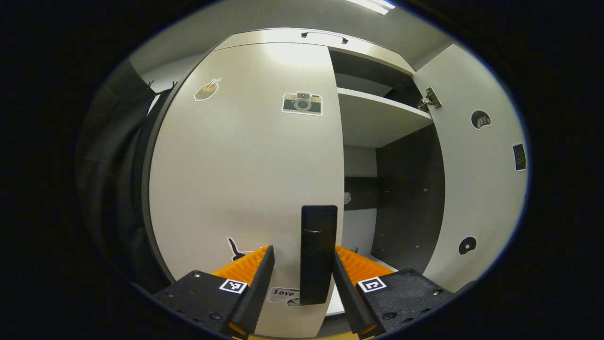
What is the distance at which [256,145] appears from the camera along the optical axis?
0.154 m

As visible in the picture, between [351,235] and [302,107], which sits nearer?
[302,107]

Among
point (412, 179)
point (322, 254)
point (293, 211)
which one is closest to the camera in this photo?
point (322, 254)

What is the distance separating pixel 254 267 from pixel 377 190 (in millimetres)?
474

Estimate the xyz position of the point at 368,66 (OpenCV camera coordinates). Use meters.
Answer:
(0.168, -0.301, 0.259)

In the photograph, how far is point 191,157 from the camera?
0.141 meters

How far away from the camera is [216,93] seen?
0.516 ft

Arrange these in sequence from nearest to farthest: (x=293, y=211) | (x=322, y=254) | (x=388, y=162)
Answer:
1. (x=322, y=254)
2. (x=293, y=211)
3. (x=388, y=162)

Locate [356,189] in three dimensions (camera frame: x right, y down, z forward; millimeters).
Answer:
(174, 60, 448)

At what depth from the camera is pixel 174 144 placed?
0.456 feet

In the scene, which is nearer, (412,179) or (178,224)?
(178,224)

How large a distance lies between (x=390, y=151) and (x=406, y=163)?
0.083 meters

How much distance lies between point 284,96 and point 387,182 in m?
0.413

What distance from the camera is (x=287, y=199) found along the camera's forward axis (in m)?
0.150

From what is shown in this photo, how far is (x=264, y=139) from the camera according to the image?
15.6 cm

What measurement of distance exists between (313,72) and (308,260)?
267 millimetres

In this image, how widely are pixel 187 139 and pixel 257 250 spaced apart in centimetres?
16.8

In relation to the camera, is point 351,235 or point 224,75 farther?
point 351,235

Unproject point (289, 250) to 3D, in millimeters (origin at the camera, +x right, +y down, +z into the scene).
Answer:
(-13, 97, 144)

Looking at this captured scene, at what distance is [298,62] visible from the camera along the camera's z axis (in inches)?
7.18

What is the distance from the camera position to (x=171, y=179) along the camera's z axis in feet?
0.436

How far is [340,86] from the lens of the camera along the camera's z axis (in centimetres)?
38.0

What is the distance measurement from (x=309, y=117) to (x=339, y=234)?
0.496 feet
